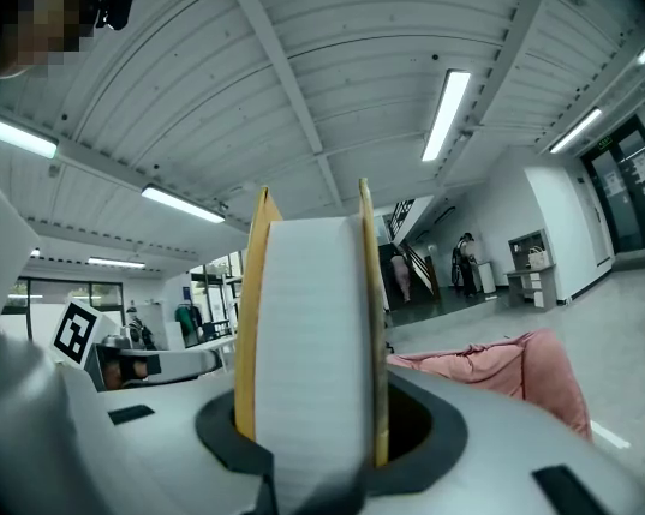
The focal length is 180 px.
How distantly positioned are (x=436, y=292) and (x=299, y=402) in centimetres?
528.2

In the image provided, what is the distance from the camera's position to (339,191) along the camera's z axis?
123.68 inches

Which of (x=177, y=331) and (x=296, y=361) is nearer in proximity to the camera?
(x=296, y=361)

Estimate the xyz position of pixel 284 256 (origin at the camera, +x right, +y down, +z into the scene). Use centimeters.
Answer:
(-2.0, -0.1, 9.3)

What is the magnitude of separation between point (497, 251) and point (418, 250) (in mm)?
2702

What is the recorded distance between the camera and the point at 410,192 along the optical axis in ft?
10.60

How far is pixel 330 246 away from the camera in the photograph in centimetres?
9.3

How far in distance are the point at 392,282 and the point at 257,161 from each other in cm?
448.2

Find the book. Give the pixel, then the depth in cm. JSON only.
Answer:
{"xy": [311, 329], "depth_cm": 7.8}

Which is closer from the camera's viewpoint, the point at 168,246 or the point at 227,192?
the point at 227,192

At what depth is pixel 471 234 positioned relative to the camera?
142.98 inches

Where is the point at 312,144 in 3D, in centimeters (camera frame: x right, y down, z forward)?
(-11.6, -120.9, 178.8)

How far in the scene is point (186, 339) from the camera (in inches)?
165.87

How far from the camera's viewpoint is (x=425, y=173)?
291.8cm

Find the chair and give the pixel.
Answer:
(497,367)

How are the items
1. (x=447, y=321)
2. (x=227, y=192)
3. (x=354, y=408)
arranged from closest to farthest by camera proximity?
(x=354, y=408) < (x=227, y=192) < (x=447, y=321)

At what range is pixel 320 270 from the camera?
3.52 inches

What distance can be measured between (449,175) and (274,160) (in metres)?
3.00

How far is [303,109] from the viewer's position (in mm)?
1360
